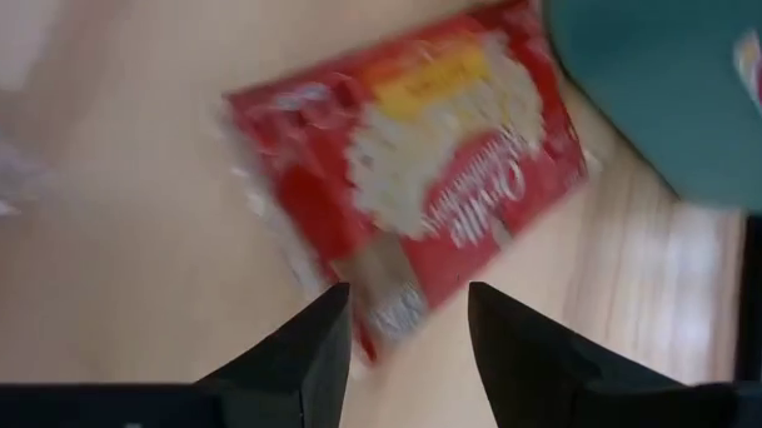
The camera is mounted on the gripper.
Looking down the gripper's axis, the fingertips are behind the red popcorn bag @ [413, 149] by 2.3 inches.
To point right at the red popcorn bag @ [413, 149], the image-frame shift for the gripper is up.
